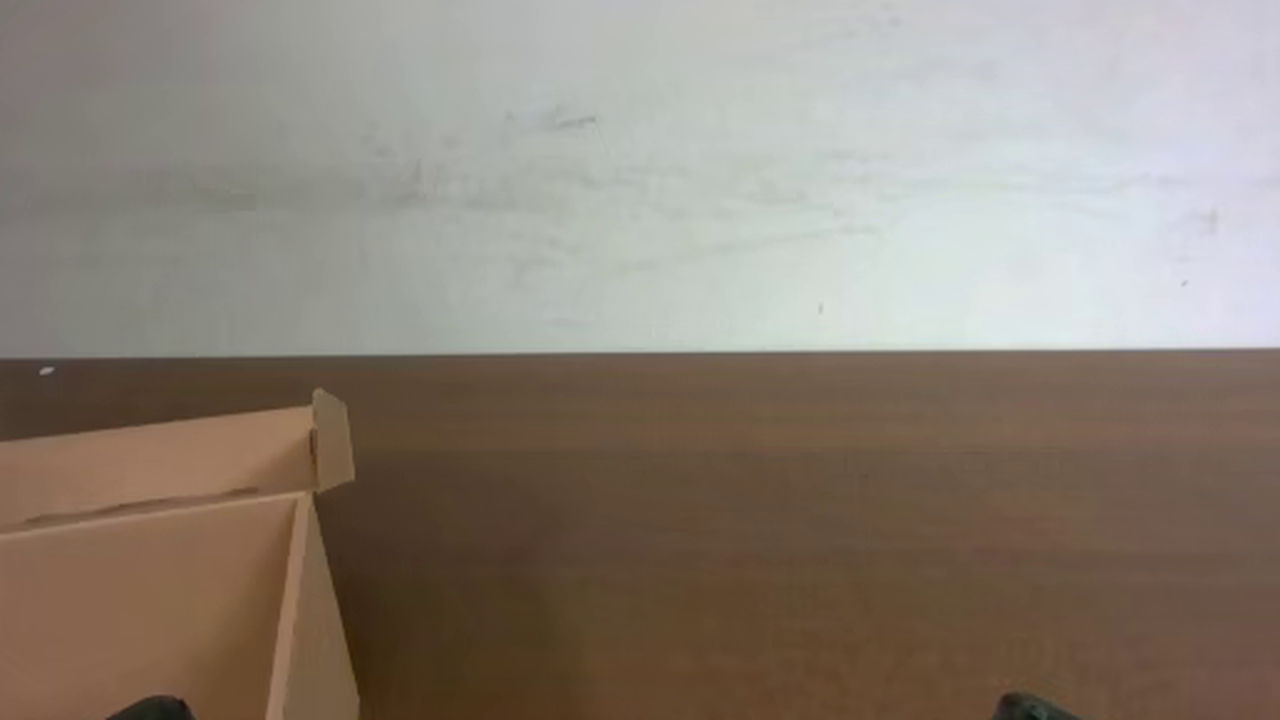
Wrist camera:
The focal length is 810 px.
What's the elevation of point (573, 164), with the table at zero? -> 14 cm
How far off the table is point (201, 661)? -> 3 cm
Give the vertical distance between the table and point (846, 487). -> 0 cm
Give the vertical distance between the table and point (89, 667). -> 4 cm
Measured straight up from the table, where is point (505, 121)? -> 17 cm
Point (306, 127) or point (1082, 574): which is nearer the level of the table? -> Point (1082, 574)
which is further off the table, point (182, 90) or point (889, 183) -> Point (182, 90)
